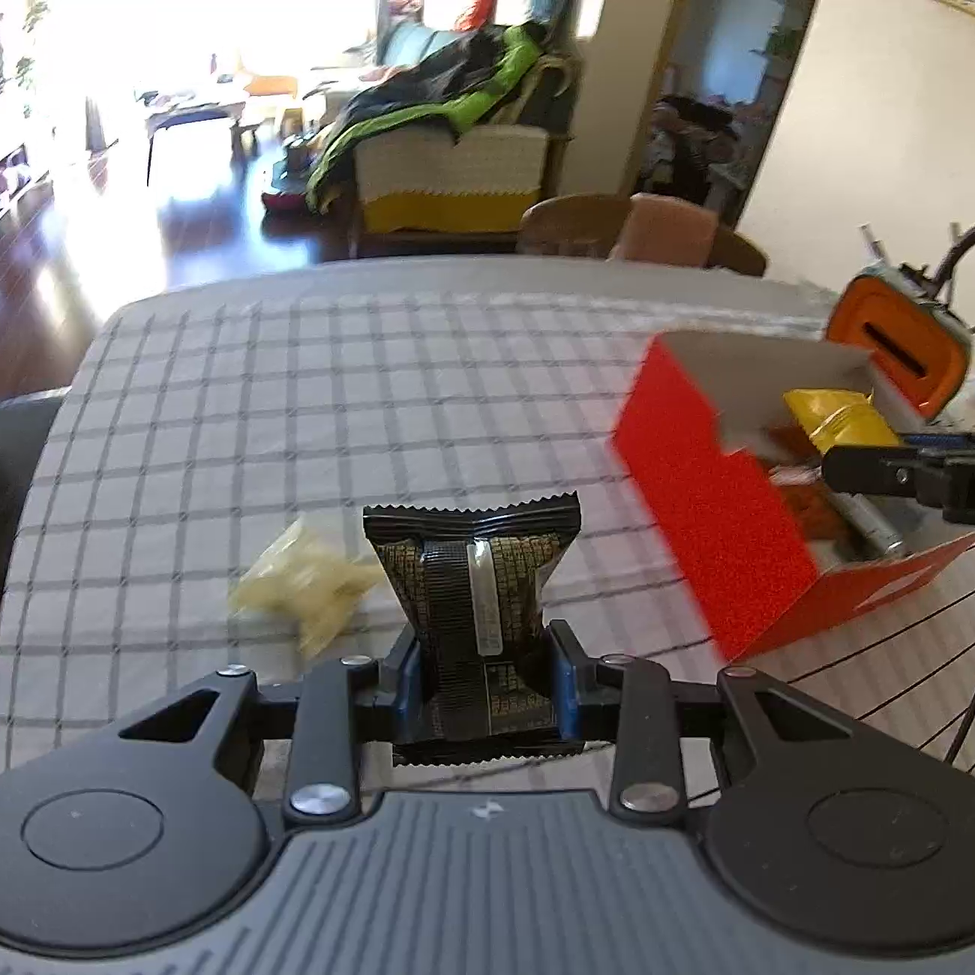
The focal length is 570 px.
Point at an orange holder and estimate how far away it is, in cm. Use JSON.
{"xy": [901, 346], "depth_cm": 51.5}
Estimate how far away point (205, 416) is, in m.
0.398
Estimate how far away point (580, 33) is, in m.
1.539
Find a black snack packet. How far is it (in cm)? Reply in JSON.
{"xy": [474, 578], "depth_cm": 12.9}
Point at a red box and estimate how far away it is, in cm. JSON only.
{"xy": [710, 526], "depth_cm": 33.6}
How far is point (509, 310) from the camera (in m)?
0.552
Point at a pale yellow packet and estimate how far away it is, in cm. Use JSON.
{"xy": [301, 586], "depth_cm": 27.7}
